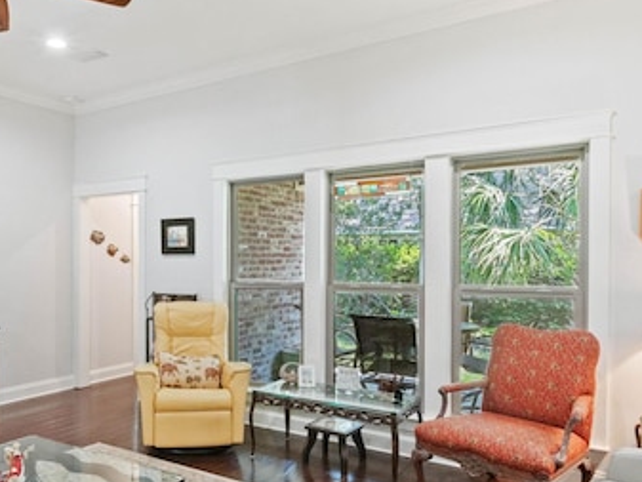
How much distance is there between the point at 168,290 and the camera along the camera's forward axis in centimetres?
520

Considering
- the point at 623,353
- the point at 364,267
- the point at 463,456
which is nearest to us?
the point at 463,456

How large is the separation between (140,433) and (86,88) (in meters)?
3.31

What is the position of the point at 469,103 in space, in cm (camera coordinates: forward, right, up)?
(417, 95, 91)

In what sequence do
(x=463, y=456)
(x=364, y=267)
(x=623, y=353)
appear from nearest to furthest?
1. (x=463, y=456)
2. (x=623, y=353)
3. (x=364, y=267)

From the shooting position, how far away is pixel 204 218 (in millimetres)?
5042

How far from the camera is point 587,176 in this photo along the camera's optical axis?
392 cm

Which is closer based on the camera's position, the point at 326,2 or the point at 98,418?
the point at 326,2

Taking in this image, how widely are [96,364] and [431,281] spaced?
4010 millimetres

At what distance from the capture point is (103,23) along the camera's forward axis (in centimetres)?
395

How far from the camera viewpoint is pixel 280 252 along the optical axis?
501 centimetres

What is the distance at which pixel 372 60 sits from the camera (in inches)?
176

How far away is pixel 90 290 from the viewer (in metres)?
6.04

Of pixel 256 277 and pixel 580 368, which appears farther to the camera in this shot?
pixel 256 277

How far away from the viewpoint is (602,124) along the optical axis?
3801 millimetres

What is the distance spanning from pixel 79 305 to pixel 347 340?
9.81 ft

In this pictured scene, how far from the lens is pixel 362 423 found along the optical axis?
4.11m

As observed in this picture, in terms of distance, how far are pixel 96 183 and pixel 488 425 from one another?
430cm

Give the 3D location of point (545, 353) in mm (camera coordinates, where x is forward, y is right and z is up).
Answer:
(3575, 1248, -655)

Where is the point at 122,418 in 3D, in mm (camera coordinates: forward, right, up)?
(4745, -1744, -1567)

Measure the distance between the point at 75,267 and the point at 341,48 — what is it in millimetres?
3474

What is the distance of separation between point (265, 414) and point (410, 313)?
147 centimetres
